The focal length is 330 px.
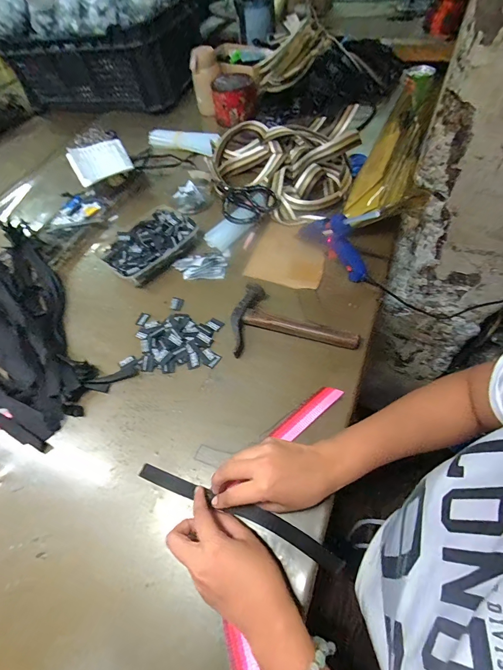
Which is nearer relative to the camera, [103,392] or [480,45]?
[480,45]

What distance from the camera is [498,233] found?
46.6cm

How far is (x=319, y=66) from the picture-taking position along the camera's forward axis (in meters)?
0.81

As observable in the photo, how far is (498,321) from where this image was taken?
0.65 meters

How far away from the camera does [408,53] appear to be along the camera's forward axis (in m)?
0.92

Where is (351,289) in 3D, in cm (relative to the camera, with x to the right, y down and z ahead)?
(16.1, -7.4, 52.6)

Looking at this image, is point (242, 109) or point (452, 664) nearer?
point (452, 664)

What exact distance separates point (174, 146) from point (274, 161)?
0.918ft

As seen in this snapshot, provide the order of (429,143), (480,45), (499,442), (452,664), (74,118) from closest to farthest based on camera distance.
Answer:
(452,664), (499,442), (480,45), (429,143), (74,118)

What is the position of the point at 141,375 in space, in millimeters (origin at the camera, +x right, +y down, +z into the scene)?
(-161, 59, 473)

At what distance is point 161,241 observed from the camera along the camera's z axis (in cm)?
58.1

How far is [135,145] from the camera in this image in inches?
42.98

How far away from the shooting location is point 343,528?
45.6cm

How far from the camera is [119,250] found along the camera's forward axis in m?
0.58

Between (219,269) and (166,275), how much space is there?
0.10 m

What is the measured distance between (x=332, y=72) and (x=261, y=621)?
1.09m

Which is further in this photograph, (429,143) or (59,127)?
(59,127)

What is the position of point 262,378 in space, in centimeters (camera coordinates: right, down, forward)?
(1.5, 6.2, 46.1)

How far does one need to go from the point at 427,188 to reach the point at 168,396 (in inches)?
18.67

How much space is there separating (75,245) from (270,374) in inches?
18.61

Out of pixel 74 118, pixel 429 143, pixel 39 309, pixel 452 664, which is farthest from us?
pixel 74 118

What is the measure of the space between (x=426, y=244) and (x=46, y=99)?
1.22 metres

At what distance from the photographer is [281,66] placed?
0.90 m
